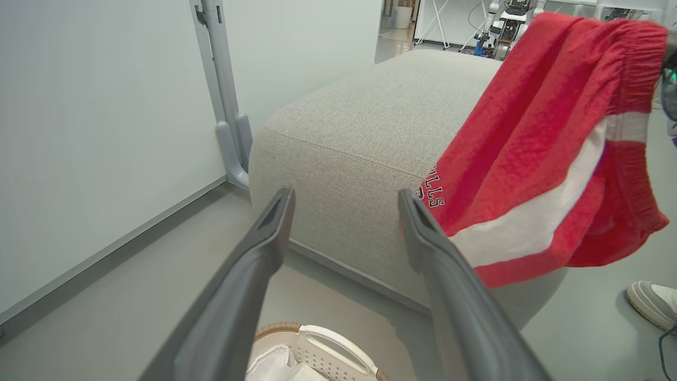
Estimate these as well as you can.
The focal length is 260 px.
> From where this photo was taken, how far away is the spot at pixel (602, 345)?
about 43.9 centimetres
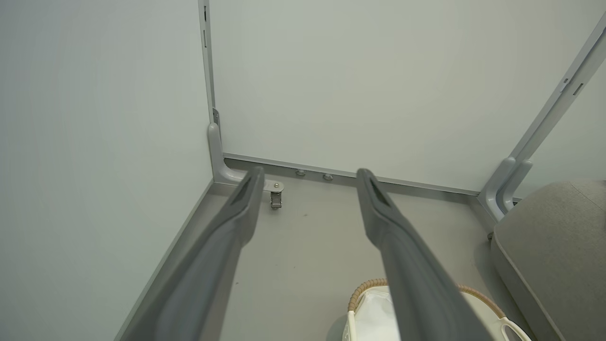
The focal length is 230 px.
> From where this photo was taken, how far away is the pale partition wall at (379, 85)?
about 58.6 centimetres
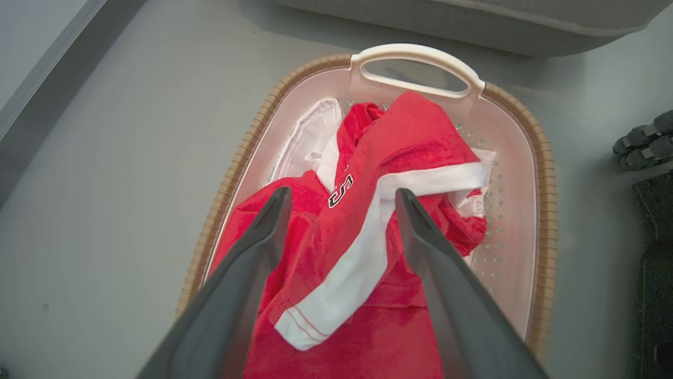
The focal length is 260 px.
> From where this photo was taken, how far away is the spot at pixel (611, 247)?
about 27.3 centimetres
